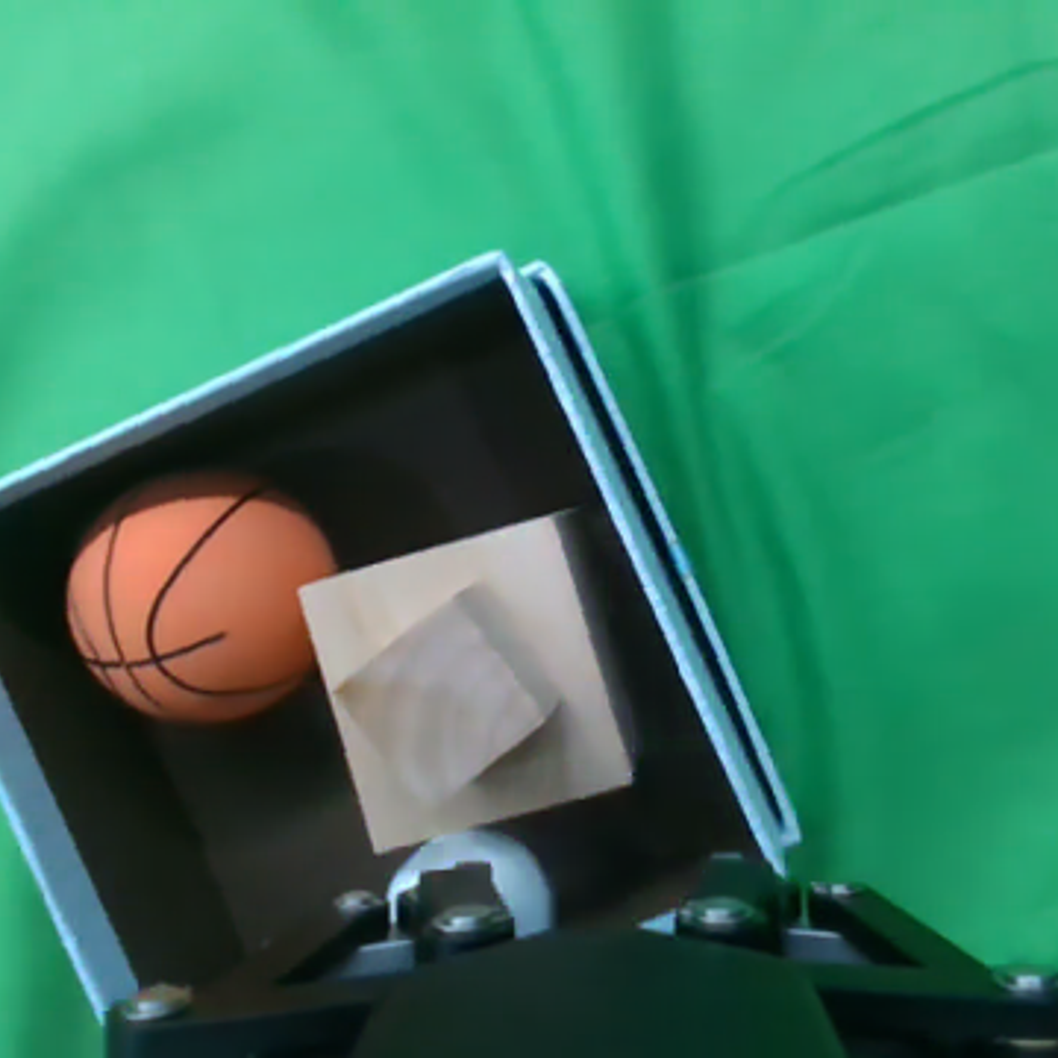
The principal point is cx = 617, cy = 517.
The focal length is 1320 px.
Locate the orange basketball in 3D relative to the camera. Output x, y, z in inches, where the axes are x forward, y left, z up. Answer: 11.4, 3.5, -0.3
